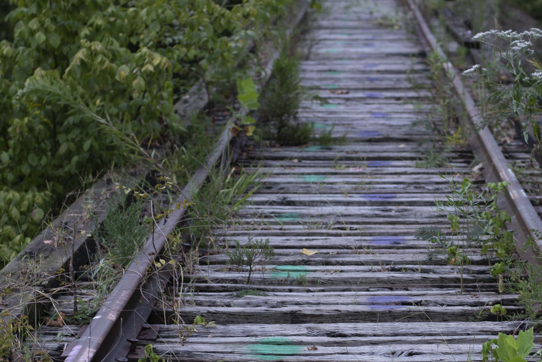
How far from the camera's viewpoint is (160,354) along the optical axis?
12.9ft

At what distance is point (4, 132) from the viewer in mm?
7158

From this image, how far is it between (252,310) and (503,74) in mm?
4760

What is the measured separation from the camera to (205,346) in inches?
158

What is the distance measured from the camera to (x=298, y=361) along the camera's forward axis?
3859mm

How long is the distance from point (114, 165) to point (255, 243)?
1250 millimetres

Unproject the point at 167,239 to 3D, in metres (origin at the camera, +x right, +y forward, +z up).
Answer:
(-0.56, 4.87, -0.33)

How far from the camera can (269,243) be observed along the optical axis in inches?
209

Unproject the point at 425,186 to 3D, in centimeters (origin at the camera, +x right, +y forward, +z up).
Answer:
(113, 639, -4)

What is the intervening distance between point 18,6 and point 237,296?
10.6 feet

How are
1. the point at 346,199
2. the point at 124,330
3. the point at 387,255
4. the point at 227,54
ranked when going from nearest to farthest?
the point at 124,330, the point at 387,255, the point at 346,199, the point at 227,54

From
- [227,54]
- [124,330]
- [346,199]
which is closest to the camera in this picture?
[124,330]

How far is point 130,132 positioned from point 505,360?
323 centimetres

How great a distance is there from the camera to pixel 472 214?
5.33 metres

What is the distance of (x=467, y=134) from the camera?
7.38m

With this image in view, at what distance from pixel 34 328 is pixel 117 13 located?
3.18 meters

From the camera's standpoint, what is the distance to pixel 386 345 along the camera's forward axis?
13.1ft

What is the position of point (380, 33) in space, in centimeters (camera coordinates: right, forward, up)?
(160, 1291, 211)

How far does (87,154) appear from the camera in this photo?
6.19 meters

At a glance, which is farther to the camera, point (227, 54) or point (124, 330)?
point (227, 54)

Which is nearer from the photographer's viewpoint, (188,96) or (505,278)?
(505,278)

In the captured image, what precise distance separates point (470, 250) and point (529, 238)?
568mm

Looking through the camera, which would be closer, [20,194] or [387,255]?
[387,255]
